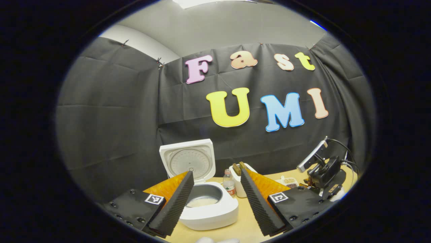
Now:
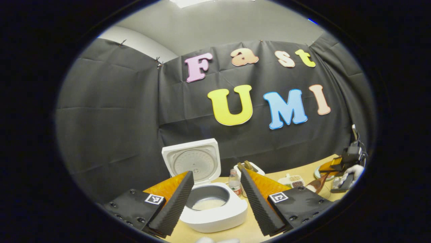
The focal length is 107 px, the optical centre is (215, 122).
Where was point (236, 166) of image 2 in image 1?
[231, 167]
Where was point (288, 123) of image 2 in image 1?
[284, 125]
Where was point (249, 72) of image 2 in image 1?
[247, 74]
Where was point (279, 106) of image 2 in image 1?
[276, 109]
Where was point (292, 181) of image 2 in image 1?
[286, 183]
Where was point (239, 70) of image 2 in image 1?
[238, 72]
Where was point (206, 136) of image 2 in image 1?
[204, 136]
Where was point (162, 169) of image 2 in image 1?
[159, 167]
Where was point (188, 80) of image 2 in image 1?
[187, 82]
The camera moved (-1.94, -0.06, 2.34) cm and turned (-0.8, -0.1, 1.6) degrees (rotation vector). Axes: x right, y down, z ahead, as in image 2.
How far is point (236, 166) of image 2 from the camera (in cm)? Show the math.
Same point in image 1: (231, 167)
Lens distortion: too large to triangulate
Depth ~ 67.3 cm
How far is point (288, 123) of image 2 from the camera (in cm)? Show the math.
Same point in image 1: (284, 125)
Lens distortion: too large to triangulate
Depth ~ 75.5 cm
